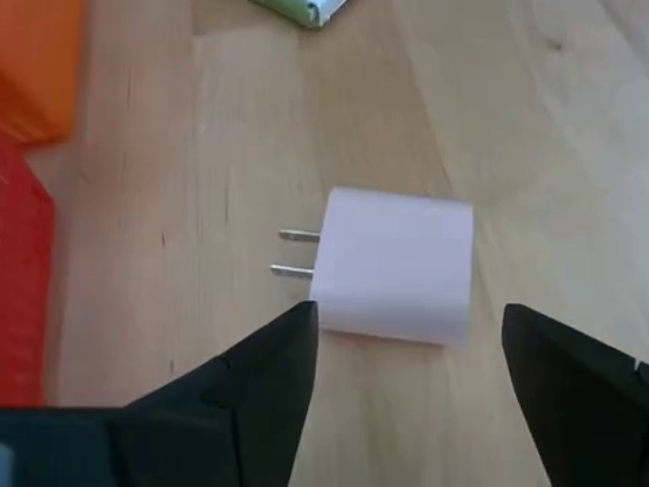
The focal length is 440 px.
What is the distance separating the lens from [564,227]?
0.14 meters

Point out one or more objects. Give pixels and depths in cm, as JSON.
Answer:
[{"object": "small pale cube-shaped charger plug", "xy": [388, 265], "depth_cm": 11.9}, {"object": "orange basket", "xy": [4, 68], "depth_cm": 14.3}]

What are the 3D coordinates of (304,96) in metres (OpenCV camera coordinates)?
(-0.008, -0.061, 0.183)

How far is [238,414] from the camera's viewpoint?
0.198ft

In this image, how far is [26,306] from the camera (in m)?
0.14

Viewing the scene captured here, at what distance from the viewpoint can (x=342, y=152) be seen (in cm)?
16.9

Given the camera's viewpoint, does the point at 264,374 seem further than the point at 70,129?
No

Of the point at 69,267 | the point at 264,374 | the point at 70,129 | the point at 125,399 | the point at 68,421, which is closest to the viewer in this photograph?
the point at 68,421

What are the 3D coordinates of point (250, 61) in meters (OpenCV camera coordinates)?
(-0.032, -0.080, 0.196)

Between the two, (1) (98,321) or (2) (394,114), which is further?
(2) (394,114)

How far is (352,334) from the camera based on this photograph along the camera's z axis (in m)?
0.14

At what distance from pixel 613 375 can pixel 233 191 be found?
135 millimetres

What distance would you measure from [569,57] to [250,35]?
141 millimetres

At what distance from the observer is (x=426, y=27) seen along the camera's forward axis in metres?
0.20

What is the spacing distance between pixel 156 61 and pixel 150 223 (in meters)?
0.08

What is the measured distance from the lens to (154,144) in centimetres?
18.0

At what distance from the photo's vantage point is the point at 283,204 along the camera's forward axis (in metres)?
0.16

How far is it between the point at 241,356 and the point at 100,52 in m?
0.19
